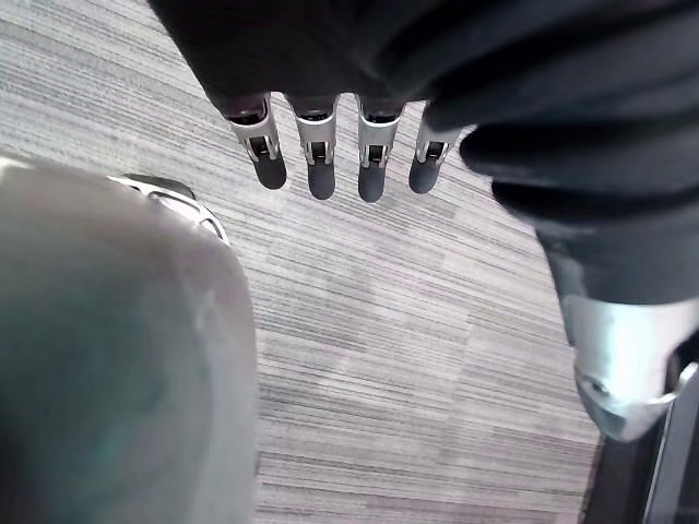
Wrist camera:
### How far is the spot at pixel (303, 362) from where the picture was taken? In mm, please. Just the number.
611

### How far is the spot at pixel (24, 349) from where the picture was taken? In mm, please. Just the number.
101

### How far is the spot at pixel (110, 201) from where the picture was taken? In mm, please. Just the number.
158

